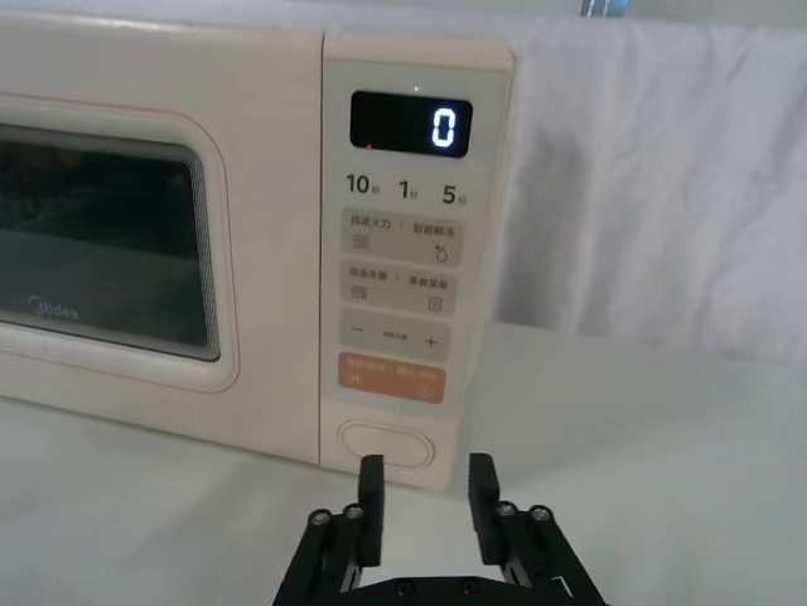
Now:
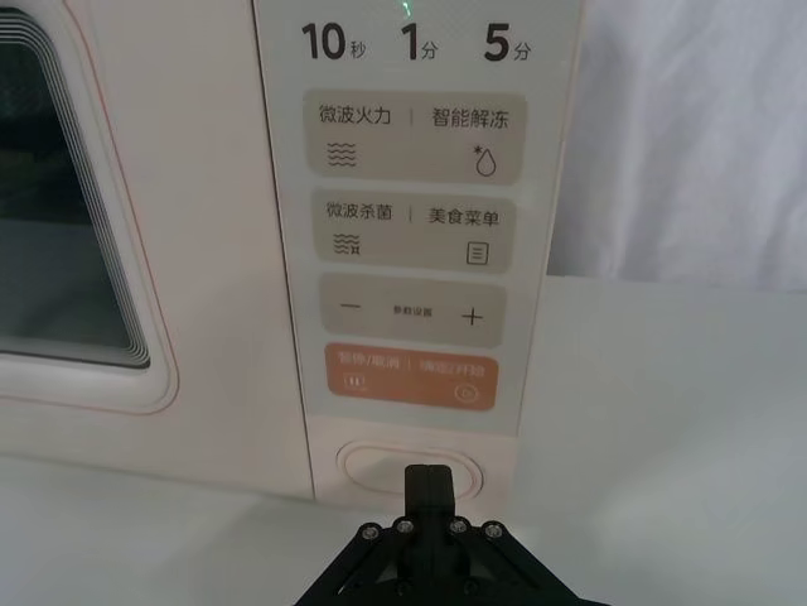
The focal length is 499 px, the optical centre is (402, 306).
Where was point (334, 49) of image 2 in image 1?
[363, 188]
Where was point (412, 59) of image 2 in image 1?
[404, 198]
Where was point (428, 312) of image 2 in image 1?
[404, 337]
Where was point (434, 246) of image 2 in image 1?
[410, 298]
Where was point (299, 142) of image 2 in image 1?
[338, 233]
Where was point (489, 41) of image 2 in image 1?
[445, 193]
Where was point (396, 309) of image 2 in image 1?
[385, 334]
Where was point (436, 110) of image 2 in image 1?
[416, 224]
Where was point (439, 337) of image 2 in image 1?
[410, 353]
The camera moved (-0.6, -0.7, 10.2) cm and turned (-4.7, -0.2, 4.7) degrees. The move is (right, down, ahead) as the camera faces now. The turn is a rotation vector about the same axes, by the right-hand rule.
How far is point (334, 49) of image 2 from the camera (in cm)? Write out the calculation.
Same point in image 1: (363, 188)
Lens distortion: small
With the camera's turn undone = (363, 188) rotated by (4.7, 0.2, -4.7) degrees = (352, 148)
Parallax in y = 148 - 49 = 99 px
Pixels from centre = 148 - 306 = -158 px
Depth = (focal length * move down - pixels from centre * move ahead) / parallax = (499 * (-0.7) - (-158) * 10.2) / 99 = (-349.3 - (-1611.6)) / 99 = 1262.3 / 99 = 12.8 cm
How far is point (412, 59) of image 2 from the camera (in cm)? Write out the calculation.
Same point in image 1: (404, 198)
Lens distortion: small
With the camera's turn undone = (404, 198) rotated by (4.7, 0.2, -4.7) degrees = (395, 154)
Parallax in y = 154 - 59 = 95 px
Pixels from centre = 154 - 306 = -152 px
Depth = (focal length * move down - pixels from centre * move ahead) / parallax = (499 * (-0.7) - (-152) * 10.2) / 95 = (-349.3 - (-1550.4)) / 95 = 1201.1 / 95 = 12.6 cm
